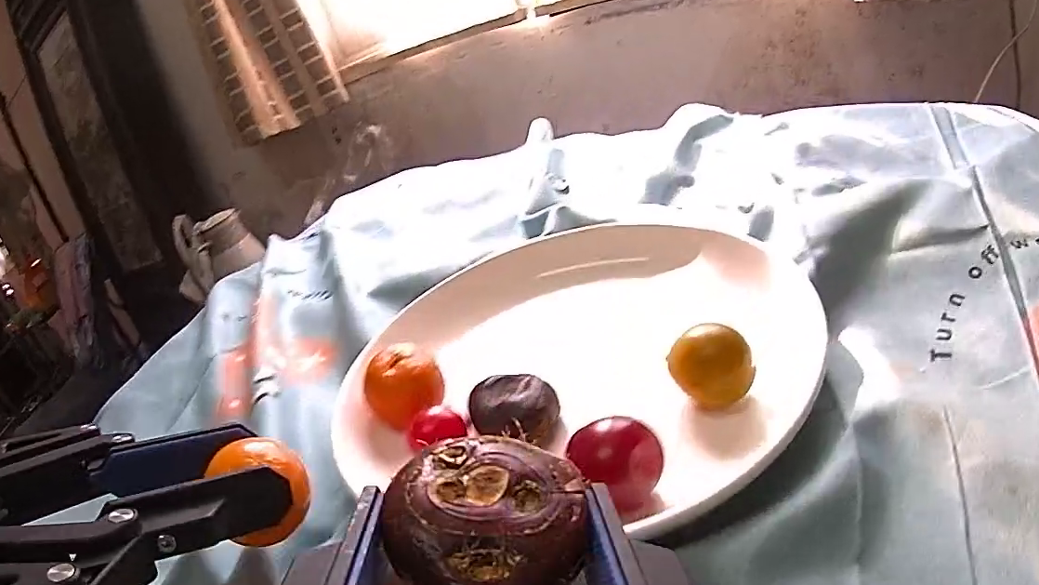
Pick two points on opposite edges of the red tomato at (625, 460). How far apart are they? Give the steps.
Actual size ≈ 3.5 cm
Endpoints: (589, 423), (653, 489)
Size in pixels = √((653 − 589)² + (489 − 423)²) = 92 px
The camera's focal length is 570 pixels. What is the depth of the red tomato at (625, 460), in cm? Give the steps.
Depth = focal length × actual size / size in pixels = 570 × 3.5 / 92 = 21.7 cm
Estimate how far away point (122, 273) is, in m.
1.675
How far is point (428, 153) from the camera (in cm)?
122.2
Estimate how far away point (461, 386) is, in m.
0.329
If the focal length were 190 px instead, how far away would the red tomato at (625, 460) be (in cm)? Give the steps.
Depth = focal length × actual size / size in pixels = 190 × 3.5 / 92 = 7.2 cm
